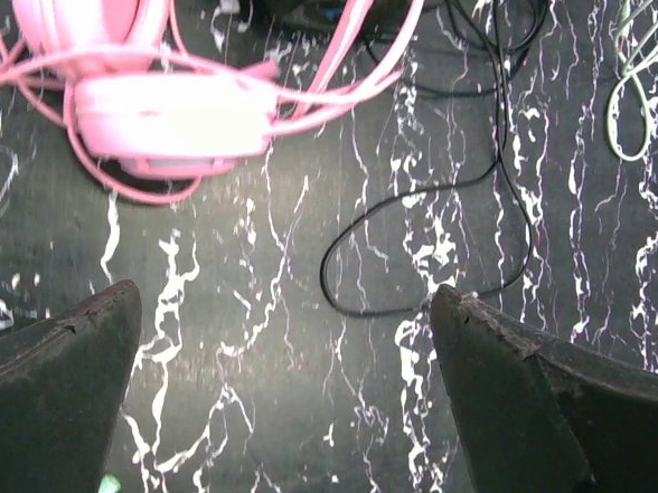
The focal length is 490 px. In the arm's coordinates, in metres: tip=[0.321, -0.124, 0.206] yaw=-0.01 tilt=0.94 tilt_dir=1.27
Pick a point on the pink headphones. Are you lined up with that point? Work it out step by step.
Pink headphones: pixel (177, 122)
Spot straight below the gripper: (183, 261)
Error right in the picture ≈ -0.021 m
Error up in the picture ≈ 0.068 m
Picture right, in the arm's axes = (cos(yaw), sin(yaw)) = (cos(-0.01), sin(-0.01)) = (1.000, -0.010)
Picture up, in the arm's axes = (-sin(yaw), cos(yaw)) = (0.010, 1.000)
Move = error right × picture right + error up × picture up = -0.021 × (1.000, -0.010) + 0.068 × (0.010, 1.000) = (-0.020, 0.068) m
Goal = tip + move = (0.321, -0.124) + (-0.020, 0.068) = (0.301, -0.056) m
Distance to move = √((-0.020)² + 0.068²) = 0.071 m
Lined up (within 0.02 m)? 0.071 ≥ 0.02, so no
